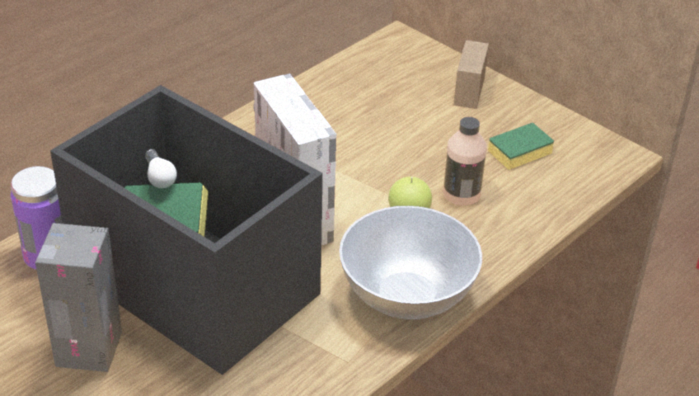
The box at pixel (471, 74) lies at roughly 6.6 feet from the camera.
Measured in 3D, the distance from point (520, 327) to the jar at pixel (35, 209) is 3.7 feet.
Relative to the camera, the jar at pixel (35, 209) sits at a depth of 5.4 feet.
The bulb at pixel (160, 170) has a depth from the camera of 5.3 feet.
